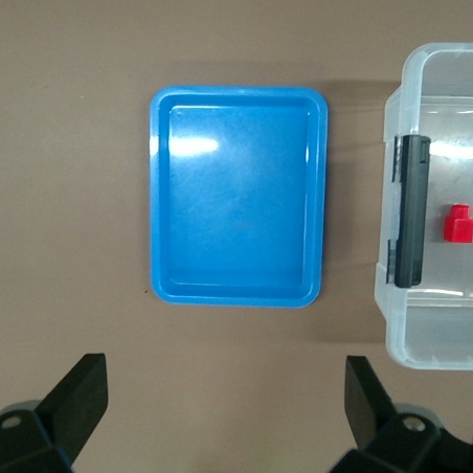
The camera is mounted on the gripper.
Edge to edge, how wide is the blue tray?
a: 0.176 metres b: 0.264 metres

b

